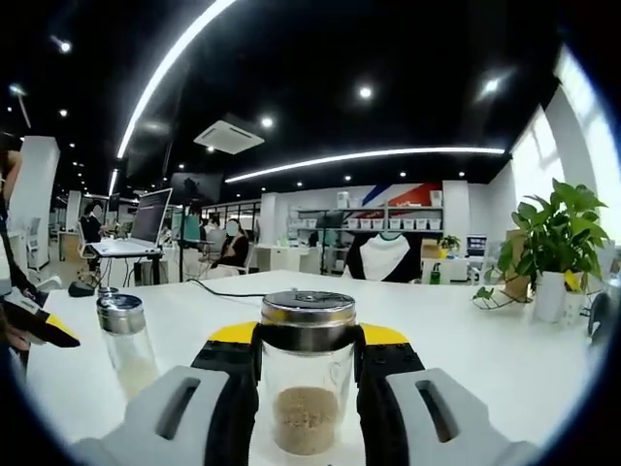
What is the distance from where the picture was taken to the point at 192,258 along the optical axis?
2006 millimetres

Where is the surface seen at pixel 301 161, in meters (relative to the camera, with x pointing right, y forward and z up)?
(-0.157, 4.305, 1.563)

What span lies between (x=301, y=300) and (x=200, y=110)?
11.538 feet

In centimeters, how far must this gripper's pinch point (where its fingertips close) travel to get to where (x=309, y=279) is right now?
87.8

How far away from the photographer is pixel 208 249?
7.716 ft

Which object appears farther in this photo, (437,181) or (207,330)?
(437,181)

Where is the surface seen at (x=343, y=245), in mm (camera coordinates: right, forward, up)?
(956, 5473, -324)

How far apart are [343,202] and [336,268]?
176.0cm

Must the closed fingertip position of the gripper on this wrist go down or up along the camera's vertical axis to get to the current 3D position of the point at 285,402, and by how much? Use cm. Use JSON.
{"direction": "down", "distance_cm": 3.9}

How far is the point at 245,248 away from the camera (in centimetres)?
247.4

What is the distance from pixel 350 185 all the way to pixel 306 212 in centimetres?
151.2

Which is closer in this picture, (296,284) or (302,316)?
(302,316)

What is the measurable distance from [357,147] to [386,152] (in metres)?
0.716

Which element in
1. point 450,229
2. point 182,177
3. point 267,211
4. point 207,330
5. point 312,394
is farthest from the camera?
point 267,211

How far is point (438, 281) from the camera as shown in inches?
81.48

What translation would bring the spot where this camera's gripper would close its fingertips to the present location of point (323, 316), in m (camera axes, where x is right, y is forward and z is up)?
(-0.004, -0.035, 0.015)

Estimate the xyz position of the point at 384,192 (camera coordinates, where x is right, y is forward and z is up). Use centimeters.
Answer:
(204.8, 518.0, 108.5)

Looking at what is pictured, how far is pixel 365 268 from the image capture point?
1116 millimetres

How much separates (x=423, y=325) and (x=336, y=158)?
3933mm

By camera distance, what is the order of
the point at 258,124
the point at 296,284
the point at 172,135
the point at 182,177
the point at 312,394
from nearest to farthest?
the point at 312,394 → the point at 172,135 → the point at 296,284 → the point at 182,177 → the point at 258,124

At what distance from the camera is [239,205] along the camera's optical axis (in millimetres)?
5877

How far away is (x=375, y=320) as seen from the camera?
1.481ft

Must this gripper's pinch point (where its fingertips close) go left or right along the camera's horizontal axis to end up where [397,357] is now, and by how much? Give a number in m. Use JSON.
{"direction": "right", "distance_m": 0.026}

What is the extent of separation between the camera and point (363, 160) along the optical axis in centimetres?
459.3

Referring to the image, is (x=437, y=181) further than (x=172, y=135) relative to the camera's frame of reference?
Yes

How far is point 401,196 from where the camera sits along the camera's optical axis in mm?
4891

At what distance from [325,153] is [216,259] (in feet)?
10.753
